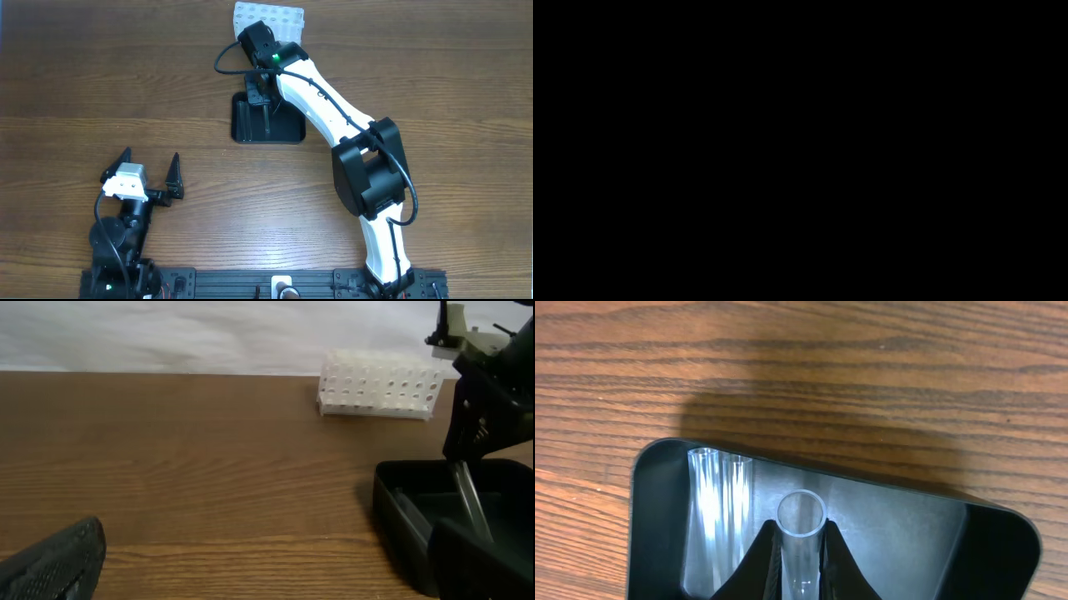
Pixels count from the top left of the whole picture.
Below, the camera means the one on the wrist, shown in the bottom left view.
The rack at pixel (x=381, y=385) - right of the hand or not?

yes

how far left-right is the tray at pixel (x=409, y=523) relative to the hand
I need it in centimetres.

12.3 centimetres to the right.

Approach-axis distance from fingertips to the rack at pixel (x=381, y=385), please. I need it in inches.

It's 15.9 inches.

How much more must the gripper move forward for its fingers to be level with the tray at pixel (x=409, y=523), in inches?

I'd say 6.0 inches.

